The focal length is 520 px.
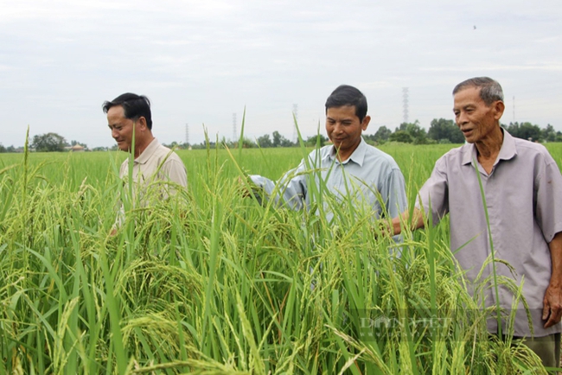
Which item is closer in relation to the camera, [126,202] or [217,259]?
[217,259]

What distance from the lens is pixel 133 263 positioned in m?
1.06

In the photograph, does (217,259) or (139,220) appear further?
(139,220)

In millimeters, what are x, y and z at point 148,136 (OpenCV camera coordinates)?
(-848, -329, 3307)

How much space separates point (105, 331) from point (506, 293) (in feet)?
5.13

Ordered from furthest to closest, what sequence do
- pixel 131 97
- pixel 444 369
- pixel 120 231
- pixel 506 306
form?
pixel 131 97 > pixel 506 306 > pixel 120 231 > pixel 444 369

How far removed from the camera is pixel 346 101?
2514mm

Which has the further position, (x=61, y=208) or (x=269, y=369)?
(x=61, y=208)

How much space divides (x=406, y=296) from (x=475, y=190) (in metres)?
1.26

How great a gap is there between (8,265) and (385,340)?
1036 millimetres

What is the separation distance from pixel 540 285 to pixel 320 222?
124 centimetres

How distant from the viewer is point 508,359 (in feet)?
3.94

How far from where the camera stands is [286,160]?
9125 mm

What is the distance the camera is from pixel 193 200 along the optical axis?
1374mm

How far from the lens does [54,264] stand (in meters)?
1.39

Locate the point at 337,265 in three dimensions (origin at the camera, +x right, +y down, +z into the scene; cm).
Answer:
(12, 16, 109)

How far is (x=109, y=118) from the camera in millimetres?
3205

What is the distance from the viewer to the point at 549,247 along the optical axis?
2160 millimetres

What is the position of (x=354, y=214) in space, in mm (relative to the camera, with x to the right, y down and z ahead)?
(209, 77, 1461)

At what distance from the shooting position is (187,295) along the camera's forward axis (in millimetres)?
1237

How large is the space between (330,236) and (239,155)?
33 centimetres

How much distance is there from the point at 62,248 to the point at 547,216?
1.84m

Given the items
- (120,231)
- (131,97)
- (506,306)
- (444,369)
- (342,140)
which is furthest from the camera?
(131,97)
